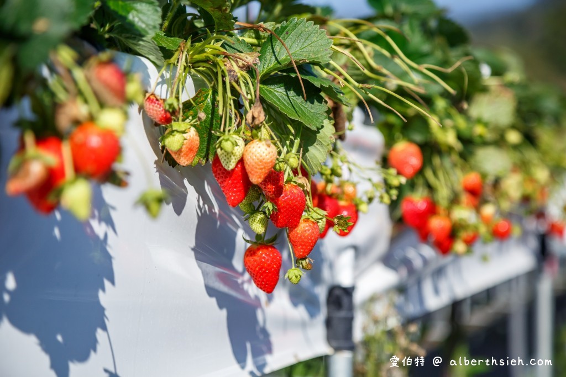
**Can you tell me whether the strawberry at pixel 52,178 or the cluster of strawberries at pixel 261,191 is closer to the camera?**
strawberry

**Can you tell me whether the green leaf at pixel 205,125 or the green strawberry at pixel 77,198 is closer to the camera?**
green strawberry

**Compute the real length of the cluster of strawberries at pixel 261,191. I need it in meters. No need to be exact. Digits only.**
0.17

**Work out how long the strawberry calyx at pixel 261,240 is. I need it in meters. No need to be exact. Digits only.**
0.03

